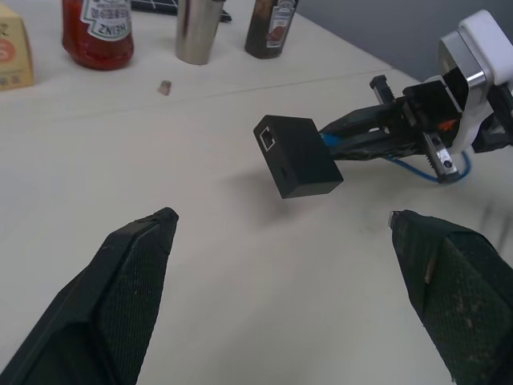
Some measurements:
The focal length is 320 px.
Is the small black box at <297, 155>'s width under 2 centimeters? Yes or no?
No.

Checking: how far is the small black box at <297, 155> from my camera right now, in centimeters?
Depth: 20.6 centimeters.

